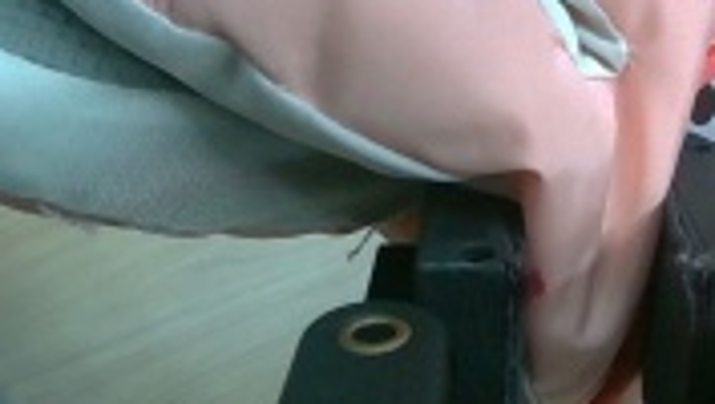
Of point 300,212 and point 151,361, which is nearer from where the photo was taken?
point 300,212

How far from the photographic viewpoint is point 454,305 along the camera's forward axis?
7.7cm

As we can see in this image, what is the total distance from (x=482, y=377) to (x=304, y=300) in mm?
255

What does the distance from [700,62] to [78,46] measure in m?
0.057

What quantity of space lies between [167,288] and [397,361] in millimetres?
267

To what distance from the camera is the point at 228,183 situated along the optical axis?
0.085 m

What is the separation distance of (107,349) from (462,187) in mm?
248

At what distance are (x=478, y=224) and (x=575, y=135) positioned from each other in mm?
12

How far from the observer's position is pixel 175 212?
0.085 m

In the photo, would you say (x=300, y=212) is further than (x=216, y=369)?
No

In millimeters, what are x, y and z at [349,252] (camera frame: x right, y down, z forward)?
(-2, 19, 346)

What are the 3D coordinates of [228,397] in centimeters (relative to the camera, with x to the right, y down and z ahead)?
(-4.2, 6.6, 30.8)

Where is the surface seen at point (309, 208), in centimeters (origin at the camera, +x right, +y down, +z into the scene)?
(-0.4, 0.1, 8.7)

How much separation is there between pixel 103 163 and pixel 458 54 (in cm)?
3.3

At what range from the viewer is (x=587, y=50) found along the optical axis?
80 mm

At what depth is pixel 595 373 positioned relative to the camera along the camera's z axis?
0.087 m

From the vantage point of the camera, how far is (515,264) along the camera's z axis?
7.8cm

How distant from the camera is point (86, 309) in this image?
1.032ft

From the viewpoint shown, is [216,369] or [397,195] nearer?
[397,195]

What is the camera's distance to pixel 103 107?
0.268 feet

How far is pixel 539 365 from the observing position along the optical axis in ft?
0.285
